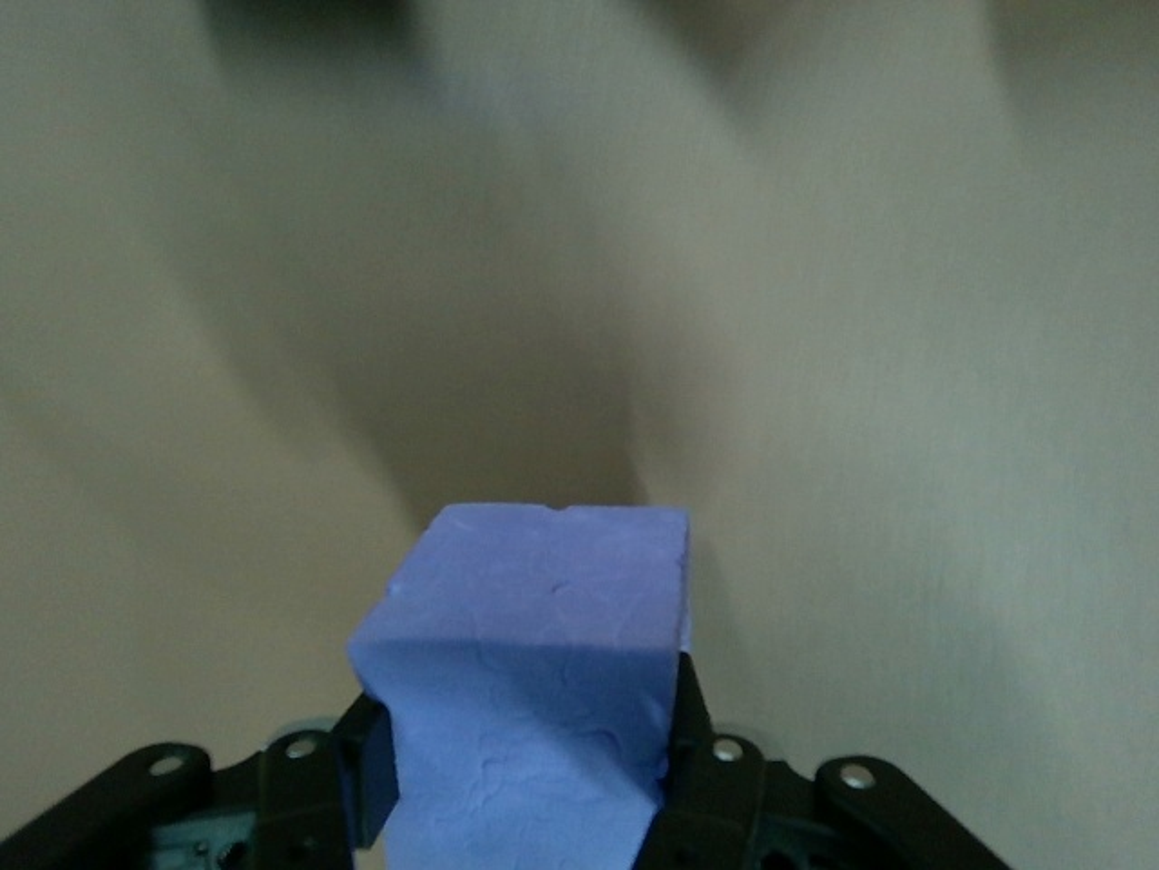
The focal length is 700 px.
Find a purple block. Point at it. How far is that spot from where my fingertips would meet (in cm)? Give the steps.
Where the fingertips would meet: at (541, 708), depth ≈ 16.4 cm
Purple block: at (526, 635), depth ≈ 12.1 cm
Forward = object depth − fingertip depth = 12.1 − 16.4 = -4.3 cm
Right of the fingertips ≈ 0.0 cm
Down from the fingertips ≈ -2.9 cm
Distance = √(forward² + right² + down²) = √((-4.3)² + 0.0² + (-2.9)²) = 5.2 cm
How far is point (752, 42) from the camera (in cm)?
16.6
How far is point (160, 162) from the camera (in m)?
0.202
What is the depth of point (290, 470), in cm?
22.5
